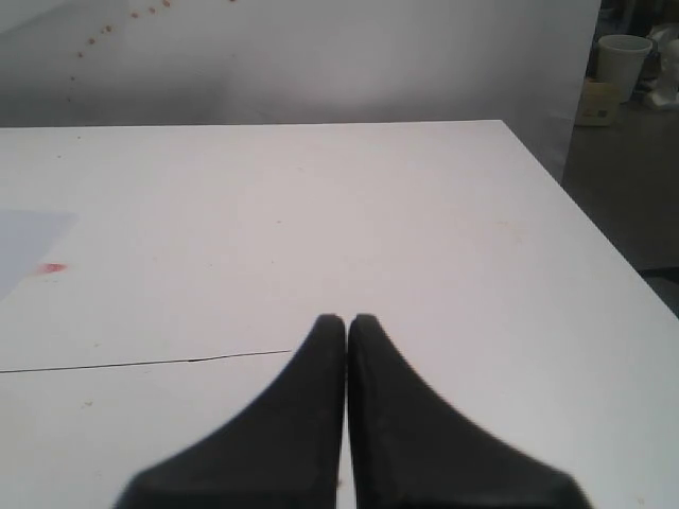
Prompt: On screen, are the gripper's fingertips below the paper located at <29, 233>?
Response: yes

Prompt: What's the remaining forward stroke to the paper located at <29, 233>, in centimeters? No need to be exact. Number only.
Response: 33

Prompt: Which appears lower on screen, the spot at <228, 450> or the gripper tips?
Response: the spot at <228, 450>

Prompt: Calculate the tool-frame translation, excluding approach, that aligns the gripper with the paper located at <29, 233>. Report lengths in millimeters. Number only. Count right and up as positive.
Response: [-267, -88]

